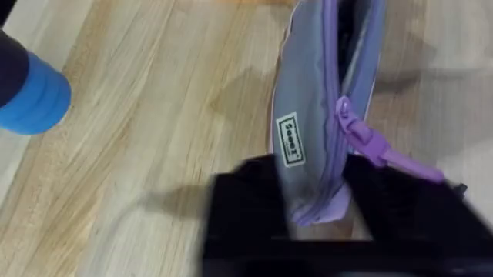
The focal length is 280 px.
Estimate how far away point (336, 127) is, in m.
0.192
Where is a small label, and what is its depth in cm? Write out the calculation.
Position in the image: (290, 138)
Endpoints: (285, 116), (295, 166)
Size in pixels = √((295 − 285)² + (166 − 116)²) = 51 px
Physical size ≈ 4.0 cm
Depth = focal length × physical size ÷ size in pixels = 280 × 4.0 ÷ 51 = 22.0 cm
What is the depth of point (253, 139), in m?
0.273
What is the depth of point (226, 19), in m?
0.309
